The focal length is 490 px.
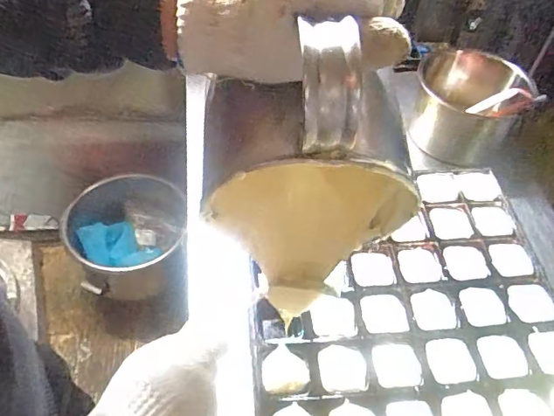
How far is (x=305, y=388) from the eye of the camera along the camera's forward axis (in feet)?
1.734

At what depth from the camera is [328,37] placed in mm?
253

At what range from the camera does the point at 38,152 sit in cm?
260.1

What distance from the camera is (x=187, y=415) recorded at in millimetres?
398

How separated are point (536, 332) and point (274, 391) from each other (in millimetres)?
321

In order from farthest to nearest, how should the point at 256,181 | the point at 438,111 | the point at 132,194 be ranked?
the point at 132,194, the point at 438,111, the point at 256,181

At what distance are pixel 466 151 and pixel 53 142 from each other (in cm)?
236.7

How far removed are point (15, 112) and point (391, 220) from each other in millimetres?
2695

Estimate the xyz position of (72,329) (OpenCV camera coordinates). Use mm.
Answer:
(-566, 335, 1359)

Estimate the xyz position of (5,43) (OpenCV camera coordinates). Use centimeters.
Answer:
(-17.4, -10.6, 31.5)

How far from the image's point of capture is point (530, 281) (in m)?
0.630

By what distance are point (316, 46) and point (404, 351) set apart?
0.423m

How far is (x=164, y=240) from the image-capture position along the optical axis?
144.9cm

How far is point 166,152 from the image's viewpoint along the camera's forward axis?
2702mm

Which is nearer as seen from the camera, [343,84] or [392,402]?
[343,84]

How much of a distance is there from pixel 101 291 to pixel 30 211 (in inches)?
58.29

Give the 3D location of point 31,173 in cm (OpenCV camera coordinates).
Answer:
(-128.1, -18.0, 256.0)

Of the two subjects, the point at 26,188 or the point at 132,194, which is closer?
the point at 132,194

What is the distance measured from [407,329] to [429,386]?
0.226 ft

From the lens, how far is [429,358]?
22.20 inches

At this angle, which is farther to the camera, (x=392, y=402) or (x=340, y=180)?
(x=392, y=402)

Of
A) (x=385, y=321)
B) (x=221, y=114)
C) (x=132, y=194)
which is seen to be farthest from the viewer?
(x=132, y=194)

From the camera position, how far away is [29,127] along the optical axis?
2602mm
